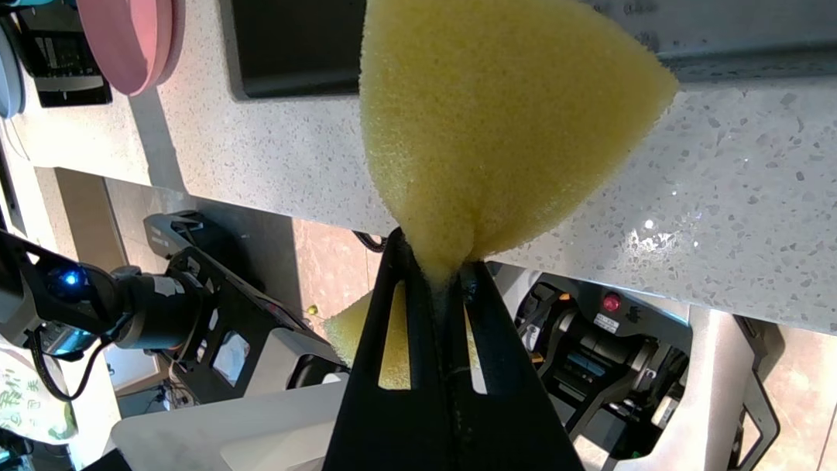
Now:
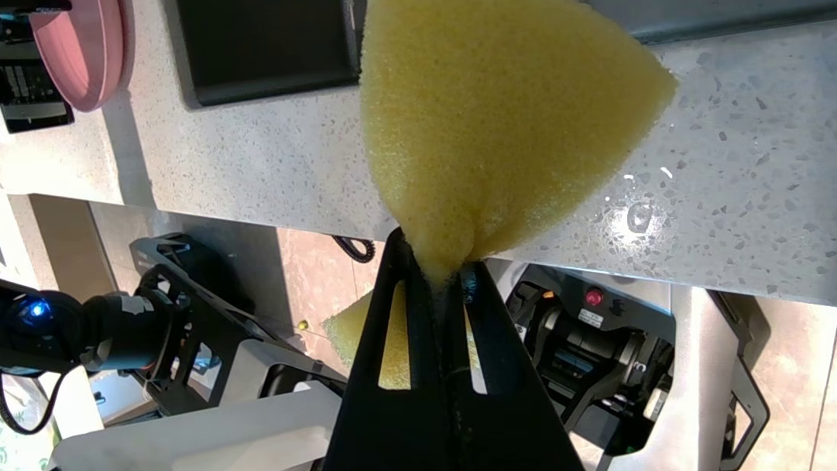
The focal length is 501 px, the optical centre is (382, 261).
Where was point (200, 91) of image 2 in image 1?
[247, 83]
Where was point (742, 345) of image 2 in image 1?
[757, 359]
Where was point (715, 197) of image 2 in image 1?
[782, 232]
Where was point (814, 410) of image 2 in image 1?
[822, 427]
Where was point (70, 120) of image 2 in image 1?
[108, 100]
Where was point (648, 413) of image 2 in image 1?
[656, 420]
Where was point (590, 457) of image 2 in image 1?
[592, 458]
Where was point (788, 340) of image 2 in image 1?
[802, 356]
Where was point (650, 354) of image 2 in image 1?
[661, 361]
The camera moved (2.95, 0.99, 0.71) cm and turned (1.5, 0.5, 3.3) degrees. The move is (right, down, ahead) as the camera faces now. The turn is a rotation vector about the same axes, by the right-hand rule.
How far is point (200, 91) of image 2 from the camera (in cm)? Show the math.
In image 1: (247, 83)
Lens distortion: small
Corrected for the turn = (247, 83) rotated by (-1.5, -0.5, -3.3) degrees = (234, 105)
Shift in x = 234 - 200 = 34 px
Pixels from centre = 234 - 382 = -148 px
Depth = (focal length * move right - pixels from centre * move ahead) / shift = (501 * 2.95 - (-148) * 0.71) / 34 = (1477.95 - (-105.08)) / 34 = 1583.03 / 34 = 46.6 cm
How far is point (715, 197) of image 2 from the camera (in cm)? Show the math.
In image 1: (782, 232)
Lens distortion: small
Corrected for the turn = (782, 232) rotated by (-1.5, -0.5, -3.3) degrees = (772, 223)
Shift in x = 772 - 715 = 57 px
Pixels from centre = 772 - 382 = 390 px
Depth = (focal length * move right - pixels from centre * move ahead) / shift = (501 * 2.95 - 390 * 0.71) / 57 = (1477.95 - 276.9) / 57 = 1201.05 / 57 = 21.1 cm
